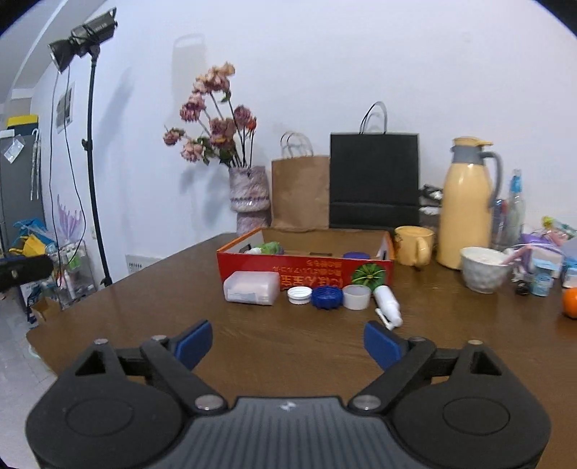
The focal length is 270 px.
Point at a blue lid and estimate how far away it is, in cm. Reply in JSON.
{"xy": [325, 297], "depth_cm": 42.1}
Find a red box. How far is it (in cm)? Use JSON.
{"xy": [311, 261], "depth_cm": 45.7}
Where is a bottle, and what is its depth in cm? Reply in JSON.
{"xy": [515, 206], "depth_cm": 58.2}
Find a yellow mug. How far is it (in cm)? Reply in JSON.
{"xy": [413, 241], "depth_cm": 56.2}
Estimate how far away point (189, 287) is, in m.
0.525
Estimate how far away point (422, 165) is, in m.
0.709
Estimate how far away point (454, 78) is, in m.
0.568
